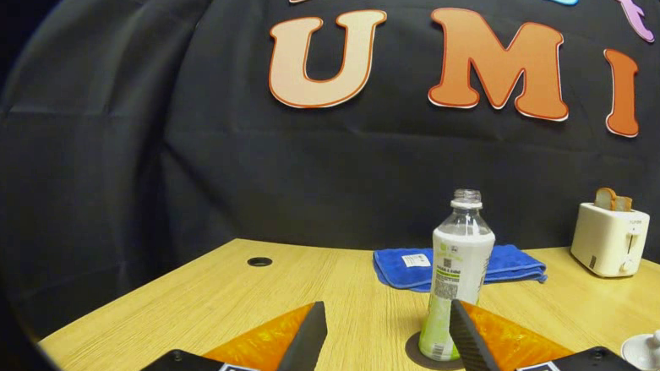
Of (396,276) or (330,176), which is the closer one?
(396,276)

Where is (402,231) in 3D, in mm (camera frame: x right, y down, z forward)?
(77, 56, 278)

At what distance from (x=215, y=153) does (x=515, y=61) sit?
0.375 m

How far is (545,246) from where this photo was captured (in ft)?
0.784

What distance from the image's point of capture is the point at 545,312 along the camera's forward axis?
0.125m

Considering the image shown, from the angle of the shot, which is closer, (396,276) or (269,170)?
(396,276)

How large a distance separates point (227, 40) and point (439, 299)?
0.406 meters

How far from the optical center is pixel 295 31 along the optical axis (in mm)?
283

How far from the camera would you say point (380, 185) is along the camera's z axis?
277mm

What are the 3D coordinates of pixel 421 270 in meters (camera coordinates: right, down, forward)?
(0.078, 0.085, 0.217)

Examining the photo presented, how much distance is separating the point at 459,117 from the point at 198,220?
350 mm

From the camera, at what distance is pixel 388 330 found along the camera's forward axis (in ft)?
0.460

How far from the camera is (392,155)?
0.270m

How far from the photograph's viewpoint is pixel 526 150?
0.755ft

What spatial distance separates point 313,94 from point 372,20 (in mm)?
123

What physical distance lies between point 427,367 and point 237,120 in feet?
1.064

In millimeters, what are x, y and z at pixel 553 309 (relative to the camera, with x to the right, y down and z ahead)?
(154, 104, 125)

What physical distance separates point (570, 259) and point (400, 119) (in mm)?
262

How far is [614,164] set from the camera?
198 mm

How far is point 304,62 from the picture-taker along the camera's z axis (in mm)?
281
